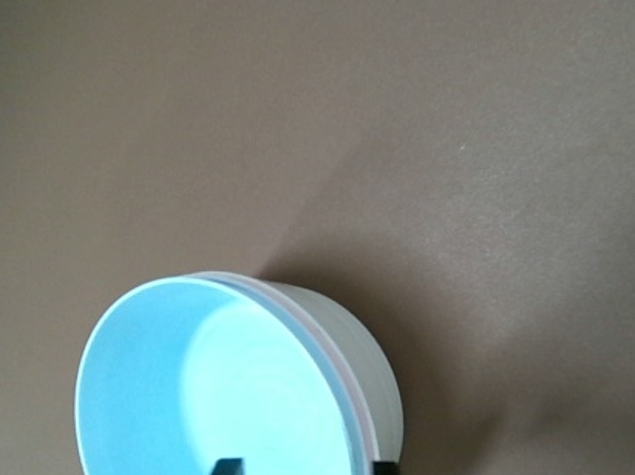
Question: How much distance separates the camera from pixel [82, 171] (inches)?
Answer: 12.0 in from the camera.

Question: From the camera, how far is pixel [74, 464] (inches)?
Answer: Roughly 12.6 in from the viewpoint.

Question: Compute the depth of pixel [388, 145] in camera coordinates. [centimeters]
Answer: I'd say 22.0 cm.

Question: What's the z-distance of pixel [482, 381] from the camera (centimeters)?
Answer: About 20.5 cm from the camera.

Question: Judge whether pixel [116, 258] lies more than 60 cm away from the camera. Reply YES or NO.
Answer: NO

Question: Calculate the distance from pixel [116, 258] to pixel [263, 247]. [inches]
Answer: About 3.5 in.

